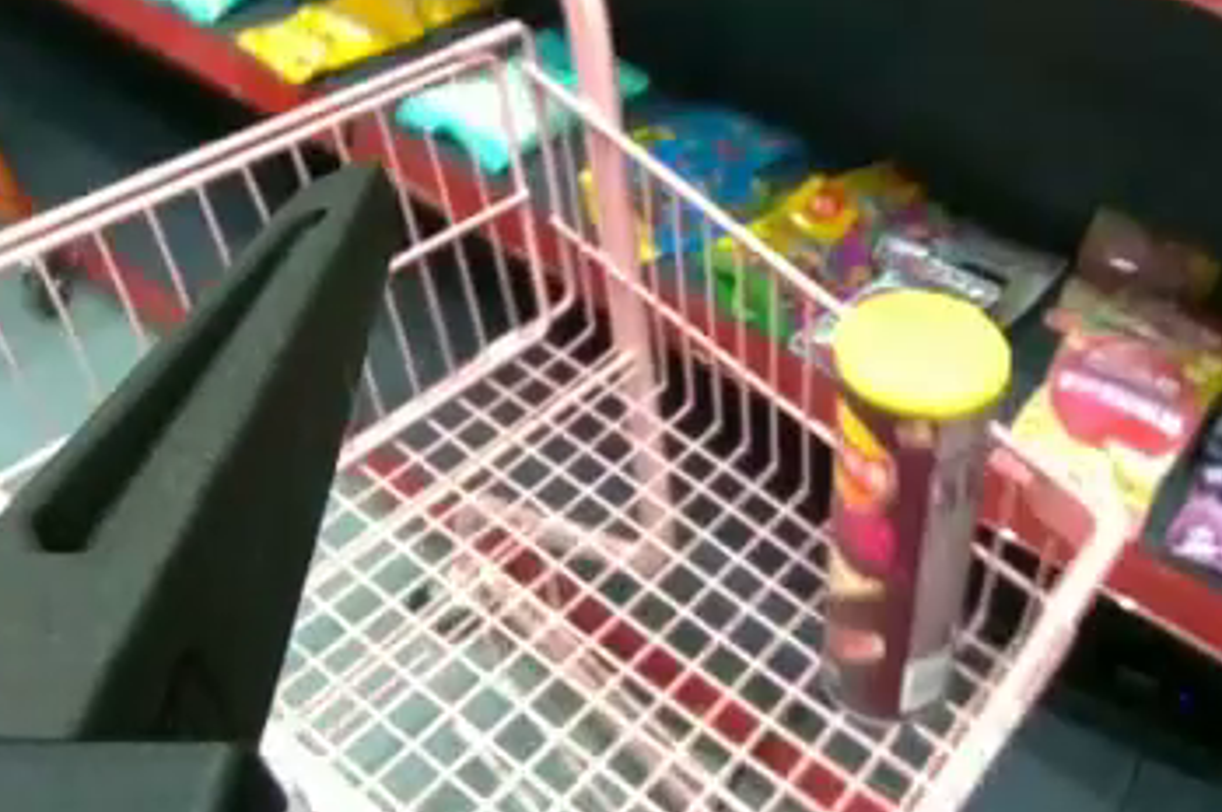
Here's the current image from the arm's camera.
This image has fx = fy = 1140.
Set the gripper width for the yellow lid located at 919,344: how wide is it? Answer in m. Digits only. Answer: 0.070
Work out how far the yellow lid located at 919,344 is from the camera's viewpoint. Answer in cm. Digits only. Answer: 46.2
